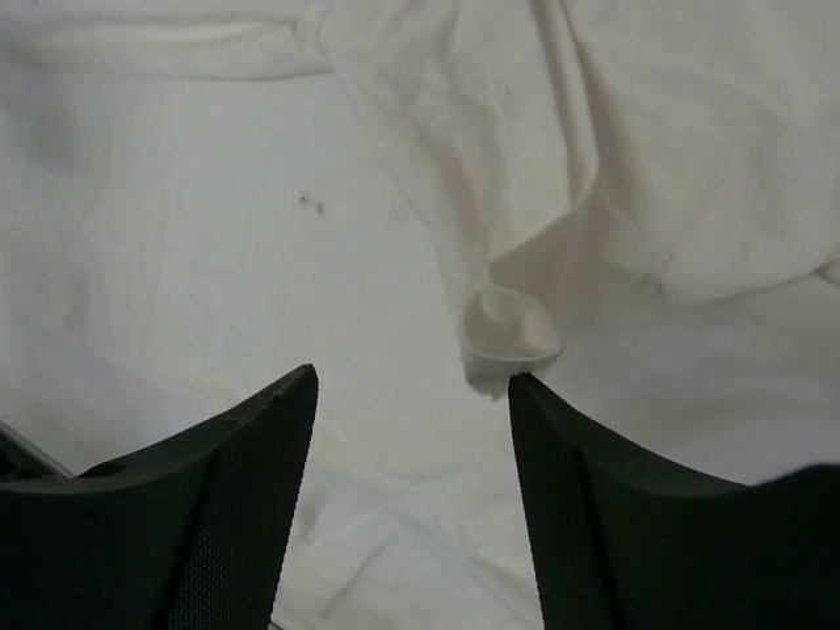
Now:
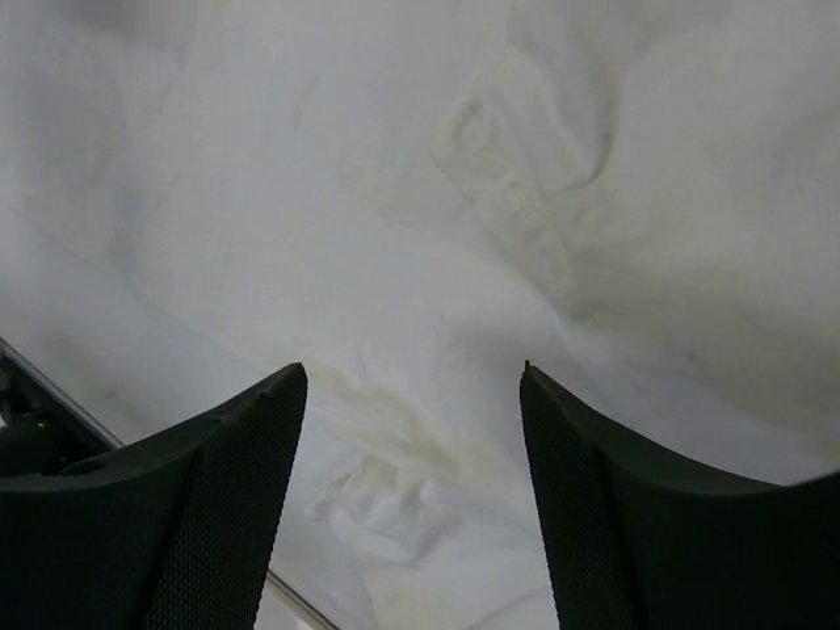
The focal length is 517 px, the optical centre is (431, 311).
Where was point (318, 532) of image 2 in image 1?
hidden
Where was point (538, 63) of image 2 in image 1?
[302, 153]
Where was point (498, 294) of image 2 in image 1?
[312, 308]
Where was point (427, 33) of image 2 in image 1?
[241, 142]
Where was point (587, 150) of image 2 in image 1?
[337, 203]
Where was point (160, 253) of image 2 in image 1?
[107, 320]
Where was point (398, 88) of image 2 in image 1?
[232, 179]
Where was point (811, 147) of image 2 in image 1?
[443, 183]
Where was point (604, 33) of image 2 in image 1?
[330, 131]
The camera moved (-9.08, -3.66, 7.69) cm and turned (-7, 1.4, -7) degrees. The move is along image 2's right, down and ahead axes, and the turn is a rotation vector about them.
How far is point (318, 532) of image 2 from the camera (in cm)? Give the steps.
In image 1: hidden, so can't triangulate
Depth ≈ 28.8 cm
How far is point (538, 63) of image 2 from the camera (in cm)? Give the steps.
In image 1: (302, 153)
Lens distortion: small
Without the rotation = (302, 153) rotated by (7, -1.4, 7) degrees = (307, 63)
Shift in x = 307 - 538 = -231 px
Pixels from centre = 307 - 431 = -124 px
Depth = (focal length × move right - pixels from centre × move ahead) / shift = (517 × (-9.08) - (-124) × 7.69) / (-231) = (-4694.36 - (-953.56)) / (-231) = -3740.8 / (-231) = 16.2 cm
